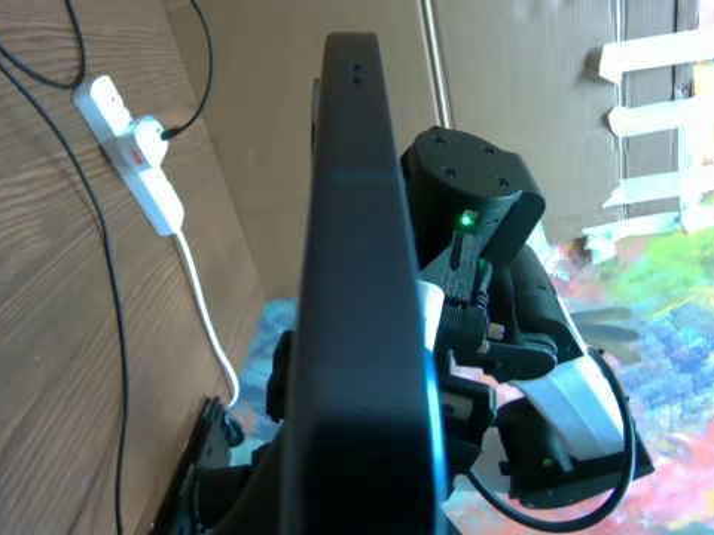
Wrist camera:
From the viewpoint of this photo, the socket at <134, 141> is 525 mm away.
From the lens, the spot at pixel <40, 80> is about 452 mm away.
As far as I can tell, the spot at pixel <664, 187> is 978 mm from the camera.
Looking at the spot at pixel <701, 351> and the spot at pixel <3, 134>, the one further back is the spot at pixel <701, 351>.
The scene depth at the spot at pixel <94, 433> is 426 mm.
